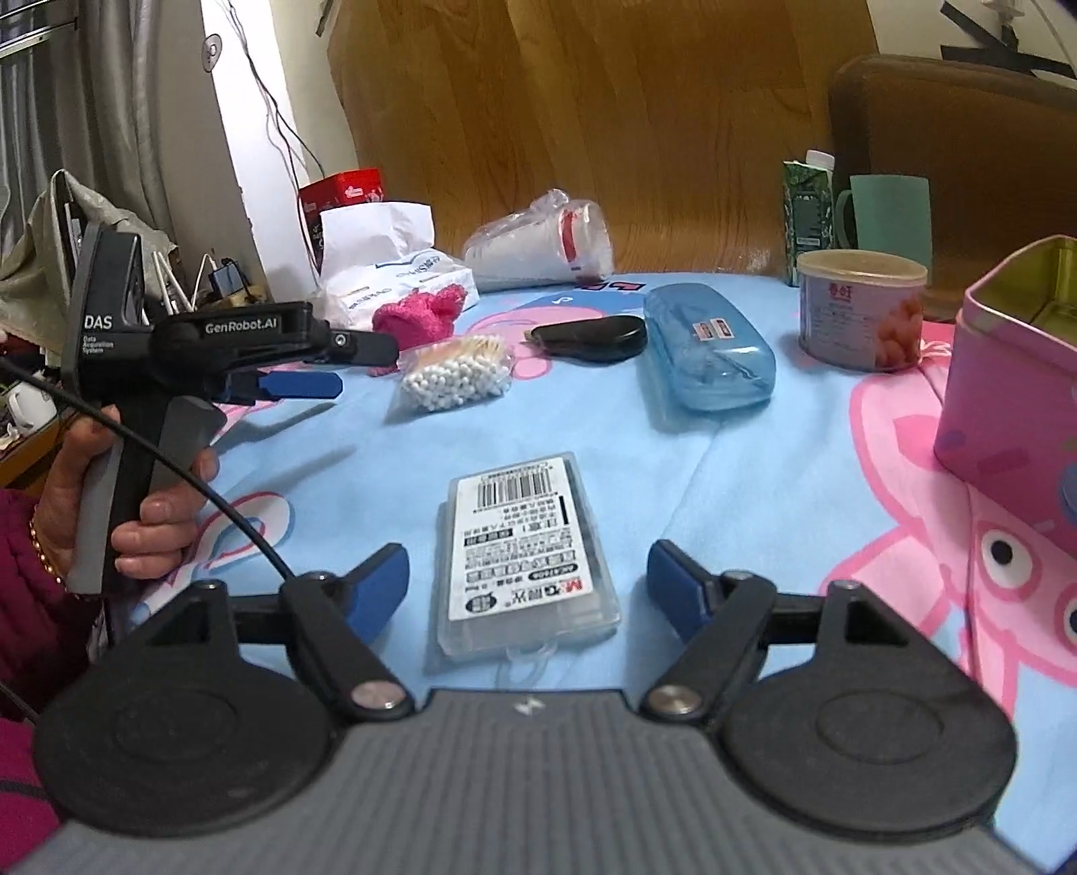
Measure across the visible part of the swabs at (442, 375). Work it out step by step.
True size ≈ 7.1 cm
Opposite edges: (399, 388), (512, 356)
Size in the image = √((512 − 399)² + (388 − 356)²) = 117 px
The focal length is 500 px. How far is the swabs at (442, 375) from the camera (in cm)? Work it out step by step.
Depth = focal length × true size ÷ size in the image = 500 × 7.1 ÷ 117 = 30.3 cm
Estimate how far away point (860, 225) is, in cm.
35.6
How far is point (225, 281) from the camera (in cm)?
74.7
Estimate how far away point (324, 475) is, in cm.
25.8
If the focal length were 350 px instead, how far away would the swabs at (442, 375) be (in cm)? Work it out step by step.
Depth = focal length × true size ÷ size in the image = 350 × 7.1 ÷ 117 = 21.2 cm
